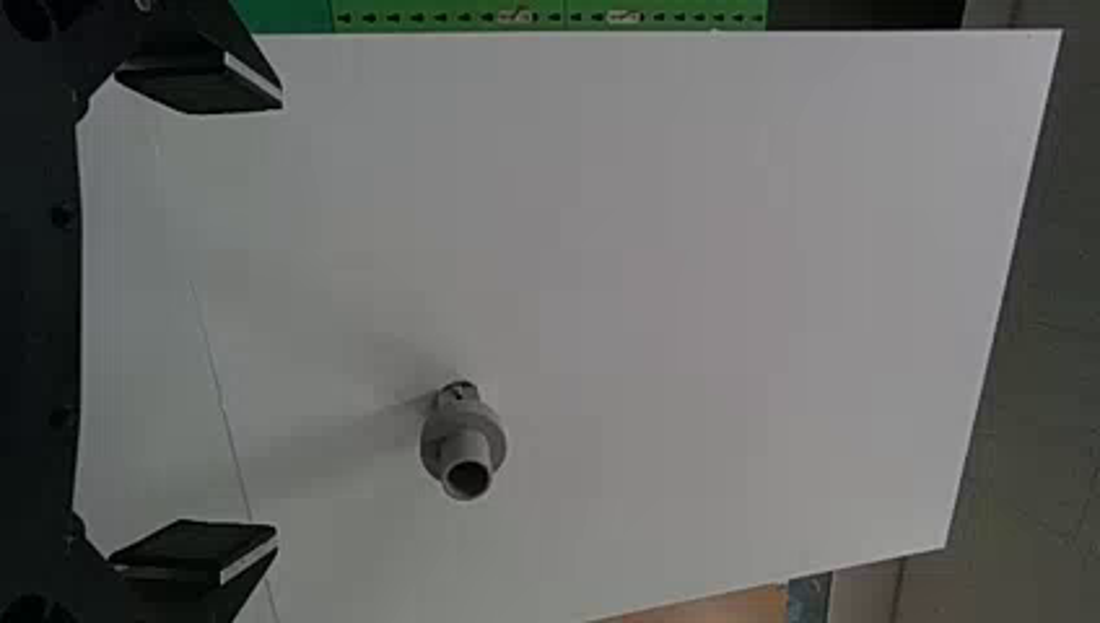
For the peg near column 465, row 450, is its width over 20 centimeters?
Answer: no
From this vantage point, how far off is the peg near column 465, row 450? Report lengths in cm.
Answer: about 41.0 centimeters
